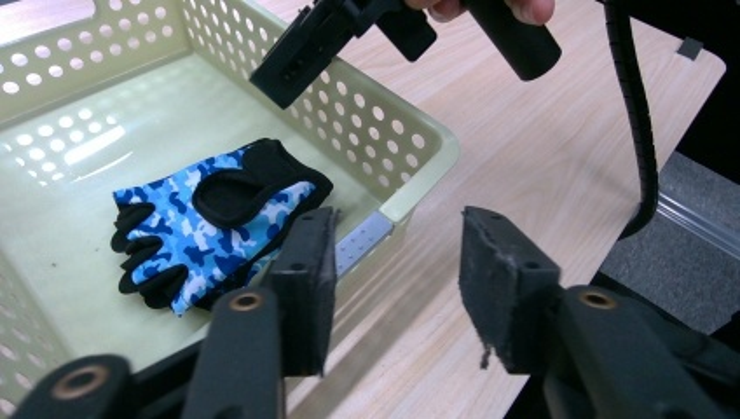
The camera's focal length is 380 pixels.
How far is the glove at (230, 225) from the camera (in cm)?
21.5
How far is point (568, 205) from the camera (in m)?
0.291
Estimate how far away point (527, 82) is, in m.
0.379
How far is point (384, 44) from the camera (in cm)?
38.9
